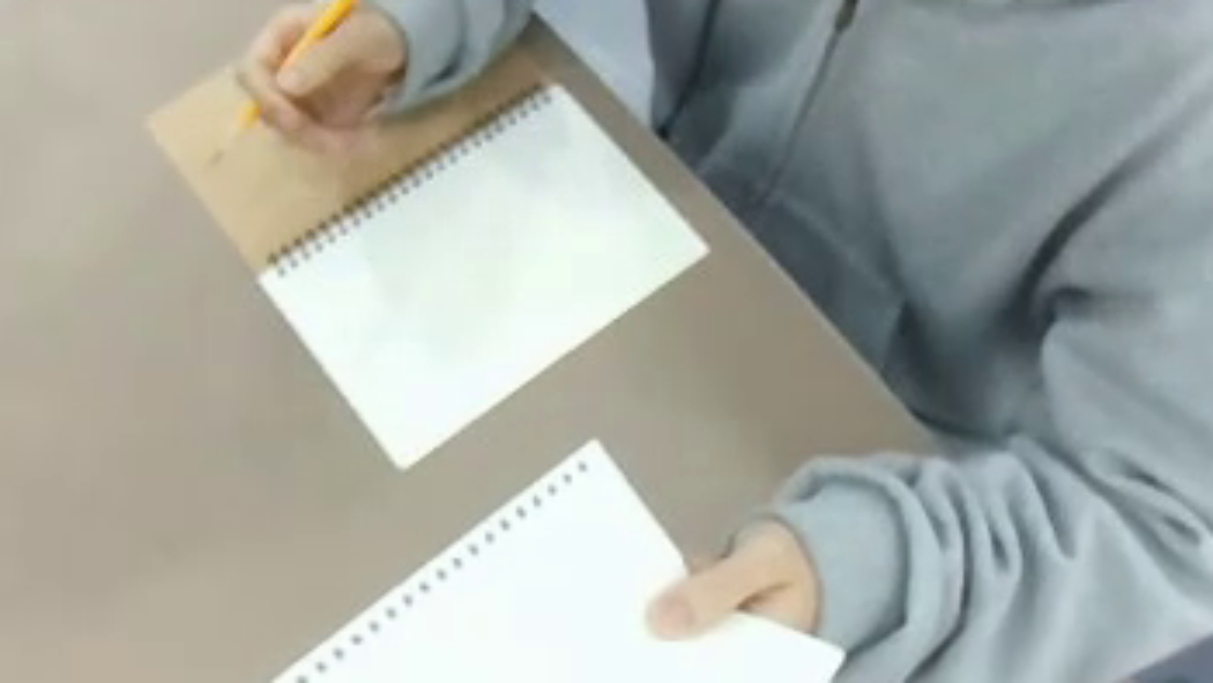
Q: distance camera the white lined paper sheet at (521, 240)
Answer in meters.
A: Roughly 0.686 m.
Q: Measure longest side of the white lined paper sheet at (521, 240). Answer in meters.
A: Roughly 0.207 m.
